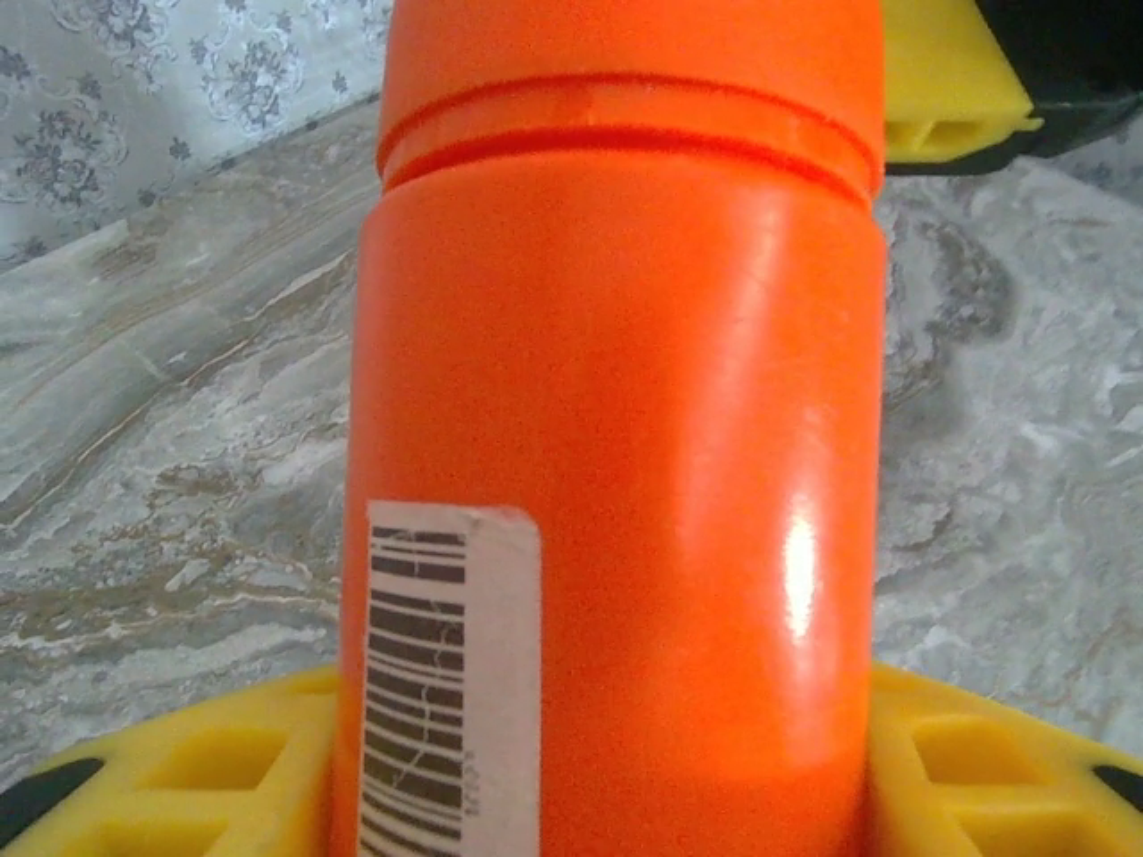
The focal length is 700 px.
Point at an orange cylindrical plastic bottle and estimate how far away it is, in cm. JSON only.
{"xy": [617, 343], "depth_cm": 5.4}
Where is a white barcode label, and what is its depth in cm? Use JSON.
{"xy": [450, 741], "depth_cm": 5.6}
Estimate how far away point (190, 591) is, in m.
0.257
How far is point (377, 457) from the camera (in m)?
0.062
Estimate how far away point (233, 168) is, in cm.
41.6
